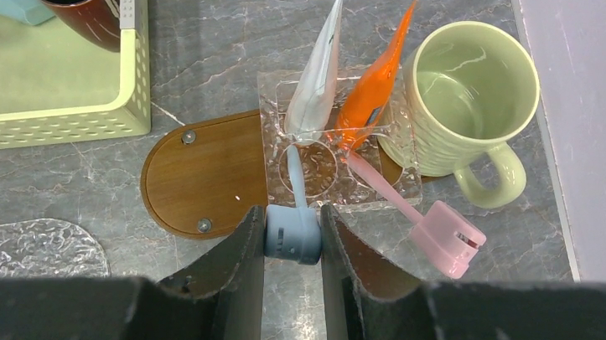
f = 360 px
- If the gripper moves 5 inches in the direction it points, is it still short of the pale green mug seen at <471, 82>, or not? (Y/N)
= Y
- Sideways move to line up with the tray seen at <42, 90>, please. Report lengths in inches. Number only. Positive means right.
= -9.5
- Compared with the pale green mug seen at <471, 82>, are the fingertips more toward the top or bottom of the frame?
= bottom
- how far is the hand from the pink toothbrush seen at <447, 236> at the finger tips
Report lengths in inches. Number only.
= 2.4
